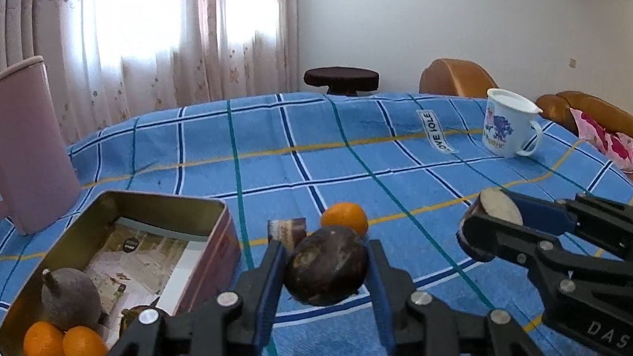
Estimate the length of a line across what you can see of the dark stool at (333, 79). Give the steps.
Actual size ~ 59.6 cm
Opposite edges: (303, 77), (379, 83)
Size in the image = sqrt((379 - 303)**2 + (83 - 77)**2) = 76 px
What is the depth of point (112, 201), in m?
0.20
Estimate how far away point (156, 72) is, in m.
0.97
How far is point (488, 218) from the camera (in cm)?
11.5
